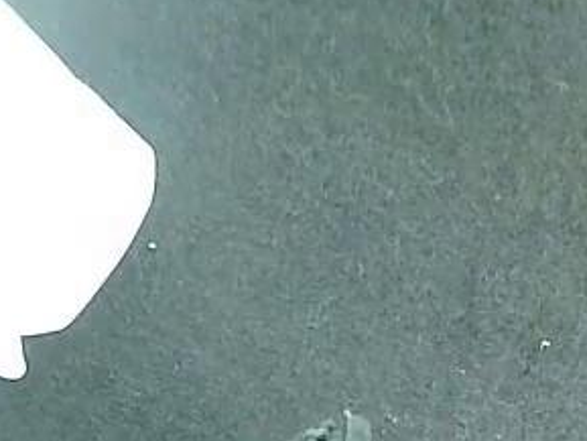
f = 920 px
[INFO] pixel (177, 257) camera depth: 0.200 m
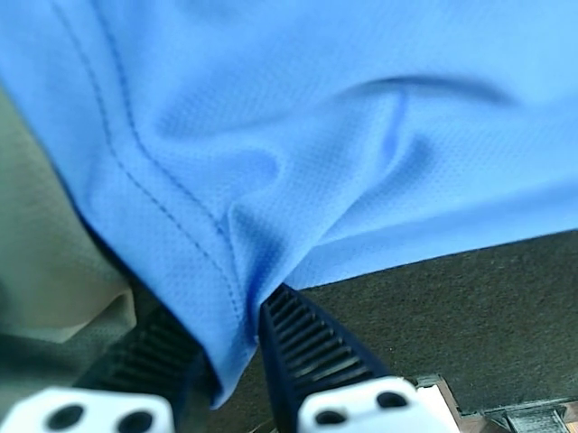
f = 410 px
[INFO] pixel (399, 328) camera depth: 0.171 m
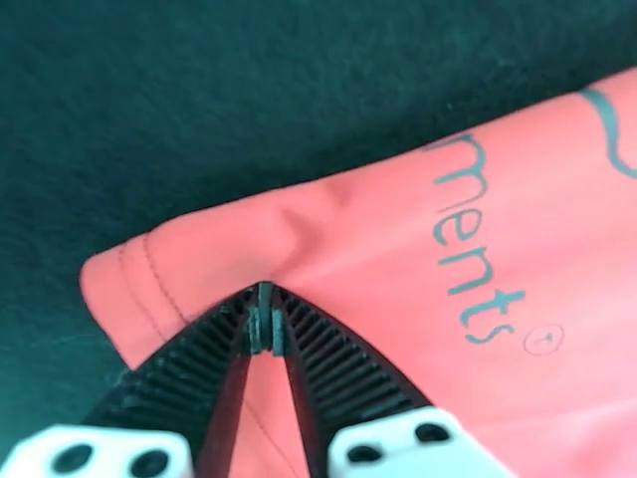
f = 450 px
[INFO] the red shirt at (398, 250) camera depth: 0.122 m
